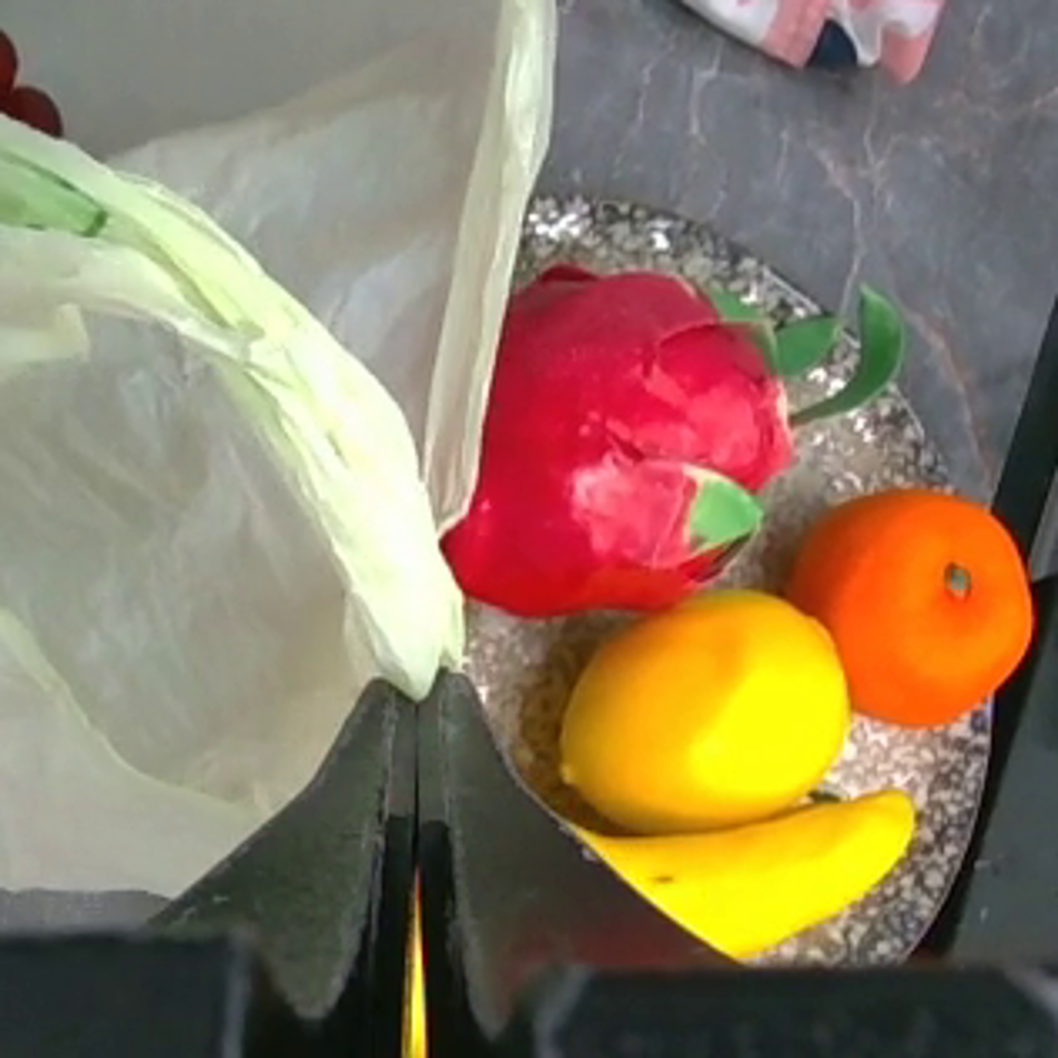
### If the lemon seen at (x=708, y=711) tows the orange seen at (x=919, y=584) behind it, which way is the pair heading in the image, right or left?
left

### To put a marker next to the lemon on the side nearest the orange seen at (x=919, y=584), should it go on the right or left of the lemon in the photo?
right

